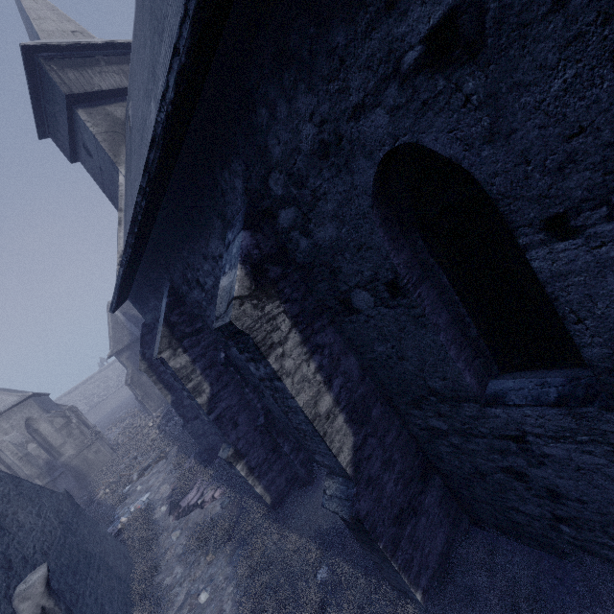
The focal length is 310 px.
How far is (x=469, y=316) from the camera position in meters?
3.24

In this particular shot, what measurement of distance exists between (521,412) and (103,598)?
32.0 feet

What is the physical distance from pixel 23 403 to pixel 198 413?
18.5 meters

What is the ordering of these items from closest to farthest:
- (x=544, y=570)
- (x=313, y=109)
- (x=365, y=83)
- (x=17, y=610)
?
(x=365, y=83) < (x=313, y=109) < (x=544, y=570) < (x=17, y=610)

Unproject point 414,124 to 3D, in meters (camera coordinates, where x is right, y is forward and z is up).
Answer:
(0.79, 2.24, 1.33)

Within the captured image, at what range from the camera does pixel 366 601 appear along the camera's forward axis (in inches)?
186

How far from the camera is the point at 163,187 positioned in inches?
188

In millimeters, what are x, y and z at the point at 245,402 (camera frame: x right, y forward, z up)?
(-1551, 7695, -2393)

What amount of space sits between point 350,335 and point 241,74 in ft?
10.2

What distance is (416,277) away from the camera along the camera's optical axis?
3.21 m

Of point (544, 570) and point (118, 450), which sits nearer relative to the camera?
point (544, 570)

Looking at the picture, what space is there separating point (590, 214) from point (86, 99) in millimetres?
14995

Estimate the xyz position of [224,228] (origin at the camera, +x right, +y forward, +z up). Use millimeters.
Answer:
(-1238, 4578, 1166)

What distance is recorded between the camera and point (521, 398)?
3084mm

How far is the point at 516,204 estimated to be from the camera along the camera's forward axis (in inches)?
83.8

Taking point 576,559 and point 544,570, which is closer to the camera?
point 576,559

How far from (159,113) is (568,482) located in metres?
5.75

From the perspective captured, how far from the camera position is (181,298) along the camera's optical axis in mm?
7402

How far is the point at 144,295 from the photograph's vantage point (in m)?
9.35

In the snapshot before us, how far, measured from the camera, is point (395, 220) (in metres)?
3.14

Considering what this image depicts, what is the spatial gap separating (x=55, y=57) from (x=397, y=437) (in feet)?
51.4

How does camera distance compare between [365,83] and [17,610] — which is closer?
[365,83]

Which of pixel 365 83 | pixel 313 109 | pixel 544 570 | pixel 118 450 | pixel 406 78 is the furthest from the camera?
pixel 118 450
